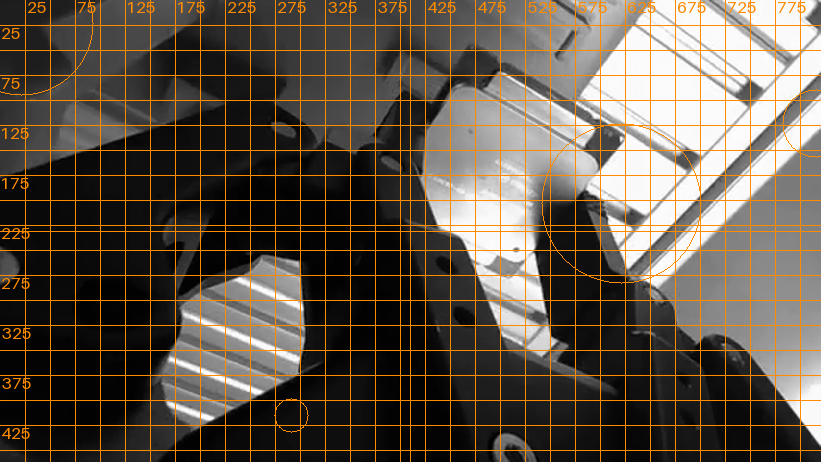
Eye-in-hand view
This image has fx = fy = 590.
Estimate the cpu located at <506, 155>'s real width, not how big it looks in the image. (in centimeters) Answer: About 3.8 cm.
